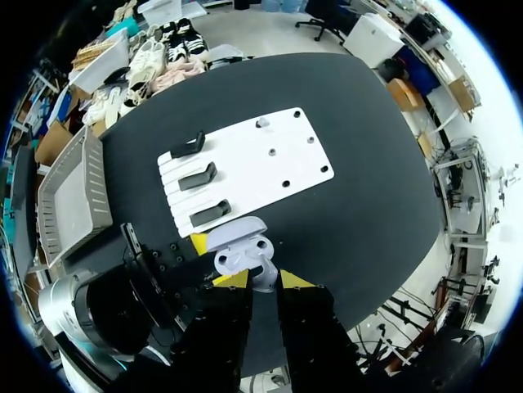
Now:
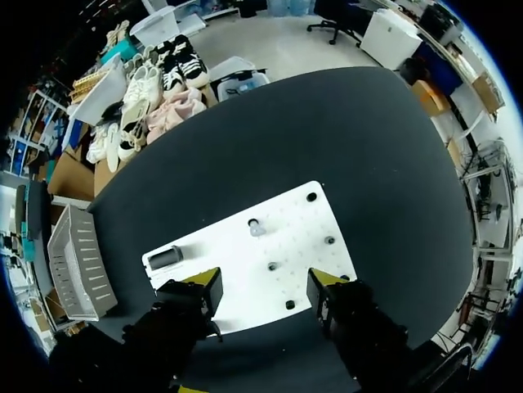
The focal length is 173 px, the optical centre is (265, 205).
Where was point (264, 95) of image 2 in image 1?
[265, 61]
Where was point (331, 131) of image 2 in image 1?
[309, 84]
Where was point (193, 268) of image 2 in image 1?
[208, 157]
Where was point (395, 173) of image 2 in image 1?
[355, 114]
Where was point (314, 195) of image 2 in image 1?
[298, 113]
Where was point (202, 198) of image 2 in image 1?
[219, 113]
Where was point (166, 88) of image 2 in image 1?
[171, 59]
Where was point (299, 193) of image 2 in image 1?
[288, 112]
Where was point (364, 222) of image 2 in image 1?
[334, 136]
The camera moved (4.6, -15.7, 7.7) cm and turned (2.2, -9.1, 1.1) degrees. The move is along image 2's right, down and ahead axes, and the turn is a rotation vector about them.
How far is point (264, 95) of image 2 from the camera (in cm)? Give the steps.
In image 1: (265, 61)
Lens distortion: too large to triangulate
Depth ≈ 24.9 cm
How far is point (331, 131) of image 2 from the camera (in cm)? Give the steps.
In image 1: (309, 84)
Lens distortion: too large to triangulate
Depth ≈ 23.5 cm
